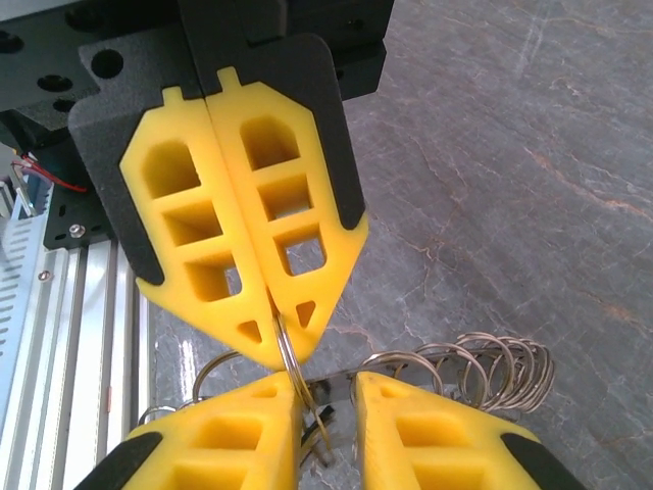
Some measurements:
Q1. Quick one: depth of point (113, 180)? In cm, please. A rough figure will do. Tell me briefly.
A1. Point (113, 180) has a depth from the camera of 8 cm.

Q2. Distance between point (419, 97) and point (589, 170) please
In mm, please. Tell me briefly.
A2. The direct distance between point (419, 97) and point (589, 170) works out to 198 mm.

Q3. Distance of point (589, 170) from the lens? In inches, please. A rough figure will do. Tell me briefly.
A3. From the viewpoint of this photo, point (589, 170) is 15 in away.

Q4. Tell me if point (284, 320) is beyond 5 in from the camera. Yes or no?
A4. No.

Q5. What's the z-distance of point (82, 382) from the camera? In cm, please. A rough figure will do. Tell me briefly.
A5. The distance between the lens and point (82, 382) is 31 cm.

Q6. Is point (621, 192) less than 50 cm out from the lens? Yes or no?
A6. Yes.

